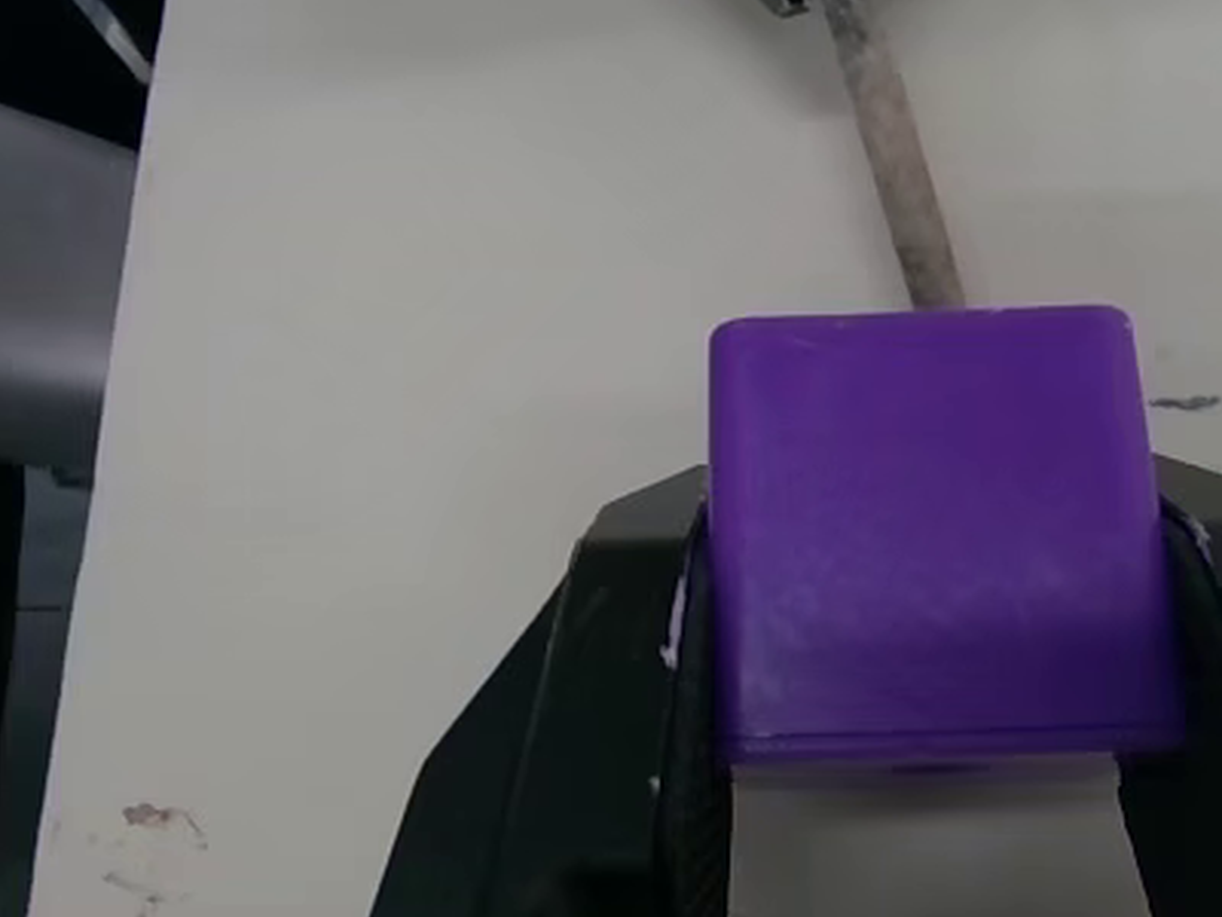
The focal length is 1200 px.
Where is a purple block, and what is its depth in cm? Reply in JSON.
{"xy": [933, 524], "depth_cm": 7.6}
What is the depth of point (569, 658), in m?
0.068
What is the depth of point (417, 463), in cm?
11.3
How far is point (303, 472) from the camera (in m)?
0.113
